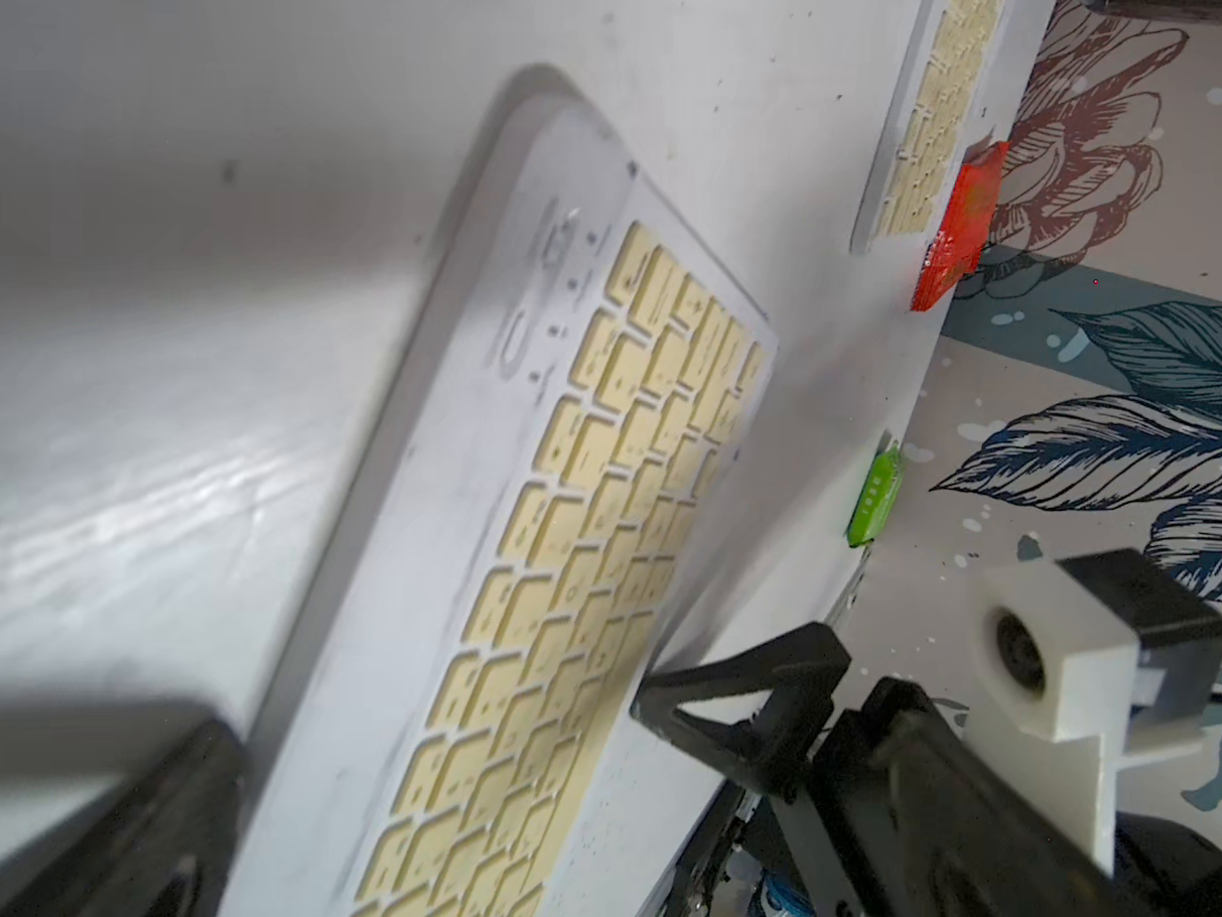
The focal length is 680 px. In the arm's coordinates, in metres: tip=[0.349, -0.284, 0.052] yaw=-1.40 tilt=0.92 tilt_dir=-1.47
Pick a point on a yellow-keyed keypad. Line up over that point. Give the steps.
Yellow-keyed keypad: at (637, 437)
Where the gripper would land: (396, 617)
Offset right in the image ≈ 0.072 m
Offset up in the image ≈ -0.005 m (measured in the arm's xy plane; from this camera angle, the point appears above the landing spot)
Image right, in the arm's axes = (cos(yaw), sin(yaw)) = (cos(-1.40), sin(-1.40)) = (0.170, -0.985)
Image up, in the arm's axes = (-sin(yaw), cos(yaw)) = (0.985, 0.170)
Move = offset right · image right + offset up · image up = 0.072 · (0.170, -0.985) + (-0.005) · (0.985, 0.170) = (0.007, -0.072) m
New position = tip + move = (0.349, -0.284) + (0.007, -0.072) = (0.356, -0.356) m
Distance to move = √(0.007² + (-0.072)²) = 0.072 m
Lined up already (within 0.02 m)? 0.072 ≥ 0.02, so no
